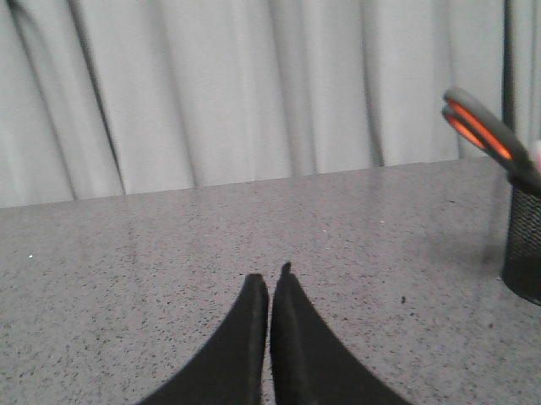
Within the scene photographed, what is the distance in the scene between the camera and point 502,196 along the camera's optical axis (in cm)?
54.4

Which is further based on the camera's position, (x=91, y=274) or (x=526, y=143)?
(x=526, y=143)

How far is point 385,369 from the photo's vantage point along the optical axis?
0.283 meters

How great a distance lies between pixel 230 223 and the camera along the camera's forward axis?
1.695 feet

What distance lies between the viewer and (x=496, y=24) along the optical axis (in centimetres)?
67.0

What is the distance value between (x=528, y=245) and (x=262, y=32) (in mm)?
422

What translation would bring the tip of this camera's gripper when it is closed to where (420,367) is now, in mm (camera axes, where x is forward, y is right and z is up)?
(167, 101, -90)

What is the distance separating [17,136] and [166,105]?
20.4 centimetres

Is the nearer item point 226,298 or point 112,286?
point 226,298

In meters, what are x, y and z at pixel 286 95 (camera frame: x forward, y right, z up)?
(0.648, 0.025, 0.140)

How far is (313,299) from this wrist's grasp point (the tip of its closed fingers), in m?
0.256

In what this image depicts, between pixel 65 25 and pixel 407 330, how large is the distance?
0.532 metres

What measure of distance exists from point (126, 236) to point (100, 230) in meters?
0.045

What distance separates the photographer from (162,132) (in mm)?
610

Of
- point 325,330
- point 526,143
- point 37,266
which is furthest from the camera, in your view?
point 526,143

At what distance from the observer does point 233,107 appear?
2.145 feet

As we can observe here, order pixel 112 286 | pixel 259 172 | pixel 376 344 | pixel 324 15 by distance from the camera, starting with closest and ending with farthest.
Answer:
pixel 376 344 → pixel 112 286 → pixel 324 15 → pixel 259 172

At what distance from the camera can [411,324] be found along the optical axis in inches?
12.75

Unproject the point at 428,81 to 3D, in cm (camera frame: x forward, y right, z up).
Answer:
(64.5, 24.1, 16.1)

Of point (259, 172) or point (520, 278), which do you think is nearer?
point (520, 278)

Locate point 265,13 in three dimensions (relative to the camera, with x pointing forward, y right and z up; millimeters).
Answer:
(580, -7, 239)

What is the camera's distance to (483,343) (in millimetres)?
301

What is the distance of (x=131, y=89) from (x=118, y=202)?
16.3 cm

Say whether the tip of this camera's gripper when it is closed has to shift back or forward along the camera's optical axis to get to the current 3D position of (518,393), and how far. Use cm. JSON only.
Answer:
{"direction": "forward", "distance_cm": 14.2}

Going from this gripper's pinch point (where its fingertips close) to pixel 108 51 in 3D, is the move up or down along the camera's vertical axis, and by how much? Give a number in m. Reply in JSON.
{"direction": "up", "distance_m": 0.213}

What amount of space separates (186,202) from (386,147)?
338 mm

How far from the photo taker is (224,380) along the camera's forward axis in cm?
6.6
